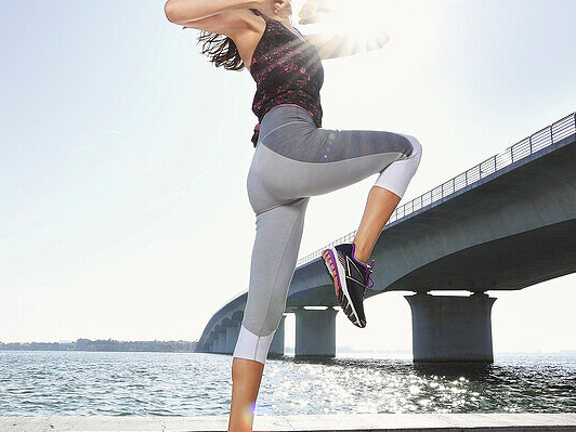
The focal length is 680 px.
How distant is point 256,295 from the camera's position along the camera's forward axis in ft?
11.6

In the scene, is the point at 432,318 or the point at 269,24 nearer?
the point at 269,24

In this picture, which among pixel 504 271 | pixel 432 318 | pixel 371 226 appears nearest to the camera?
pixel 371 226

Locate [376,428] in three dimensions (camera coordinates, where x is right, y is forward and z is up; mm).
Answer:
(546, 4190, -1295)

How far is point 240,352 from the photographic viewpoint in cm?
356

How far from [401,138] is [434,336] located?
45750 mm

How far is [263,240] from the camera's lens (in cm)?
350

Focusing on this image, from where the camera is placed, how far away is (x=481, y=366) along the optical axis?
155ft

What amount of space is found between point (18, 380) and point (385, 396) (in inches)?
794

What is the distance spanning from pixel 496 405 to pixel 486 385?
32.9 ft

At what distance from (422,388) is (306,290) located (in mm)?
28243

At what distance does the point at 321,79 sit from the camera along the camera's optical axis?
11.7ft

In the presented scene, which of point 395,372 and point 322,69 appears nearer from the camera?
point 322,69

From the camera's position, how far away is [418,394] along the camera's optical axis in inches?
889

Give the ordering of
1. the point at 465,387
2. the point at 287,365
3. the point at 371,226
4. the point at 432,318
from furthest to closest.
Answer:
the point at 287,365, the point at 432,318, the point at 465,387, the point at 371,226

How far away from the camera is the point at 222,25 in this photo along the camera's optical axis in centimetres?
358

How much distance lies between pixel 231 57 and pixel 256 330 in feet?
5.05

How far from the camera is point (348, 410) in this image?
17052 millimetres

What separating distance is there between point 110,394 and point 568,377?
26692mm

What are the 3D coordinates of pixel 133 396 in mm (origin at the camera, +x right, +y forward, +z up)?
(-4633, 21385, -5476)

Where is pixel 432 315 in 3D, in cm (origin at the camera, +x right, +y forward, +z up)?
(1008, 4704, -690)

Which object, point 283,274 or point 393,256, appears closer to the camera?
point 283,274

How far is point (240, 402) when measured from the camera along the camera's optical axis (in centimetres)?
344
